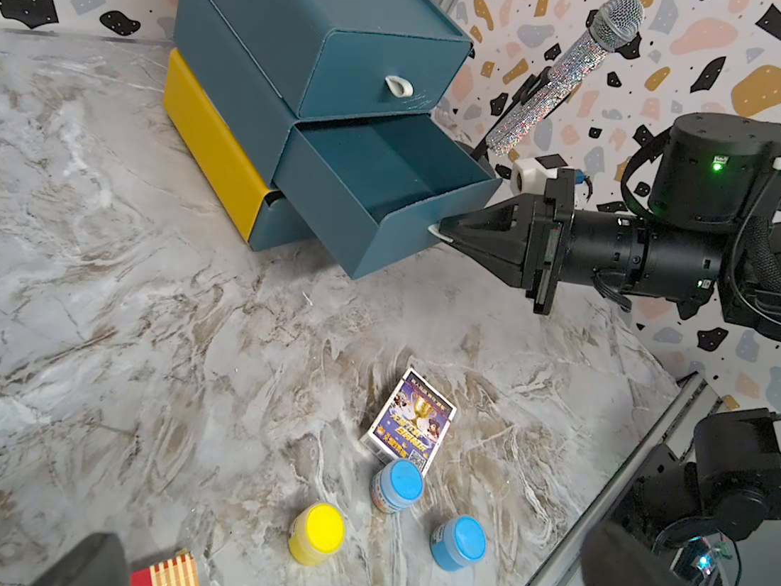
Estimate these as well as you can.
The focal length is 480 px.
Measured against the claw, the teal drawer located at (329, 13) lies left.
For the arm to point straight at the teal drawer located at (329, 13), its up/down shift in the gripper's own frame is 94 mm up.
